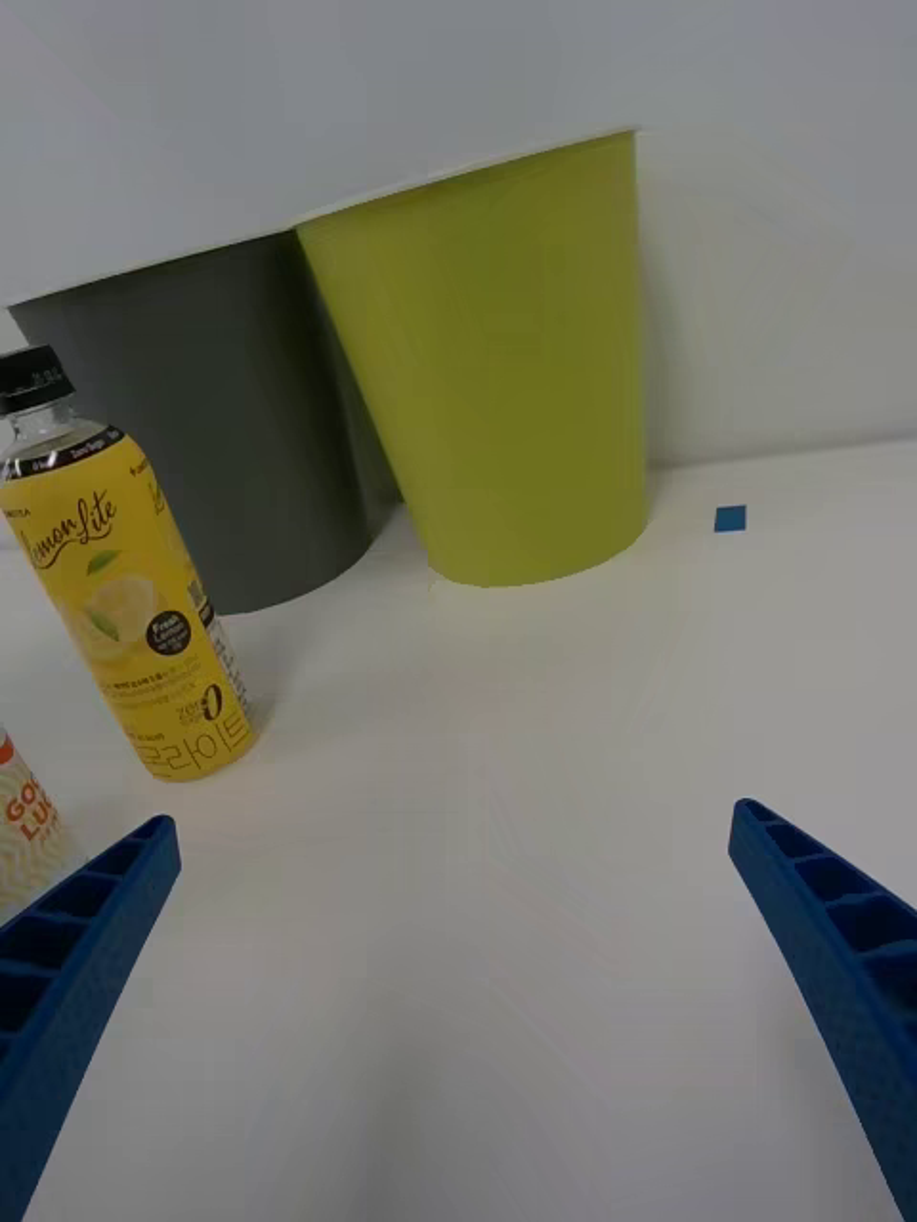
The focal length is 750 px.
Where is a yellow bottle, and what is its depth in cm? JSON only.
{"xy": [94, 520], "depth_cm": 31.1}
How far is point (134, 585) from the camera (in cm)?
32.9
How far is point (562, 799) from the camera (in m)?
0.306
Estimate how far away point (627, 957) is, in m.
0.239
